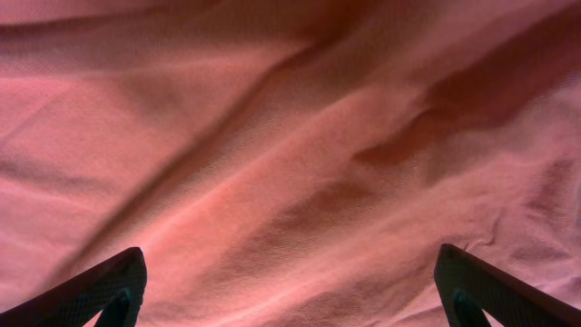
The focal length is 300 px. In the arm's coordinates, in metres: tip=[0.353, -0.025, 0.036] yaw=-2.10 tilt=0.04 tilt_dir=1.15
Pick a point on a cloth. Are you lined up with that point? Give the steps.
Cloth: pixel (283, 141)
Where the gripper would land: (292, 193)
Error right in the image ≈ -0.004 m
Error up in the image ≈ 0.027 m
Image right, in the arm's axes = (cos(yaw), sin(yaw)) = (cos(-2.10), sin(-2.10)) = (-0.505, -0.863)
Image up, in the arm's axes = (-sin(yaw), cos(yaw)) = (0.863, -0.505)
Move = error right · image right + error up · image up = -0.004 · (-0.505, -0.863) + 0.027 · (0.863, -0.505) = (0.025, -0.010) m
New position = tip + move = (0.353, -0.025) + (0.025, -0.010) = (0.378, -0.035) m
Distance to move = √(0.025² + (-0.010)²) = 0.027 m
Lined up (within 0.02 m)? 0.027 ≥ 0.02, so no
